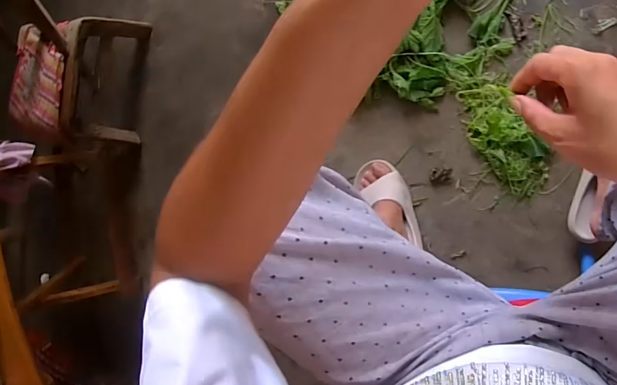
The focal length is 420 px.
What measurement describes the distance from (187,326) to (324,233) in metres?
0.22

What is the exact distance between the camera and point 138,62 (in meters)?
1.08

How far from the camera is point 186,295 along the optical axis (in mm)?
246

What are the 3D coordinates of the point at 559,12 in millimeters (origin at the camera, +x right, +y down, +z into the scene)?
(451, -340, 628)

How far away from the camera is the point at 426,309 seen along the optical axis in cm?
45.5

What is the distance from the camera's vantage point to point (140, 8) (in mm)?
1085

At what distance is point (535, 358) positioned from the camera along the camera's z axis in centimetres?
36.8

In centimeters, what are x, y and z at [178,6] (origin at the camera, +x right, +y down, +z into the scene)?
(-37.4, -45.8, 99.6)

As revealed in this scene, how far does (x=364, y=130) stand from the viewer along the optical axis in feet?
2.78

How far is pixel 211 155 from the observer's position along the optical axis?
0.732 feet

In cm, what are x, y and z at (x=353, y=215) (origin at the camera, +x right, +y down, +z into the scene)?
(5.1, 2.6, 47.7)

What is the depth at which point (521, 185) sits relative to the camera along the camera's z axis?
2.335 feet

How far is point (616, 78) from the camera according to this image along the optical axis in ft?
0.65
